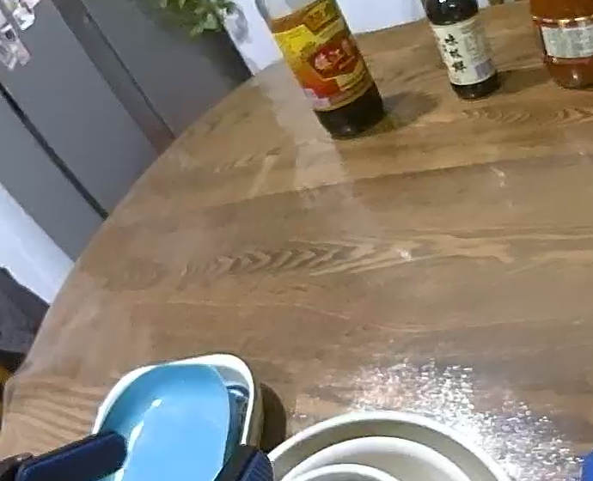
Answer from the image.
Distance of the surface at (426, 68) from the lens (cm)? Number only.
53.4
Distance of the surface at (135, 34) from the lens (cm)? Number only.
128.5
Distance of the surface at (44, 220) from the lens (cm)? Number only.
184.2
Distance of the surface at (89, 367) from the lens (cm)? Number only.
46.2
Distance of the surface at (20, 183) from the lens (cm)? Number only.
169.6
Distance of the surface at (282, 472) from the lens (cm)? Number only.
22.3
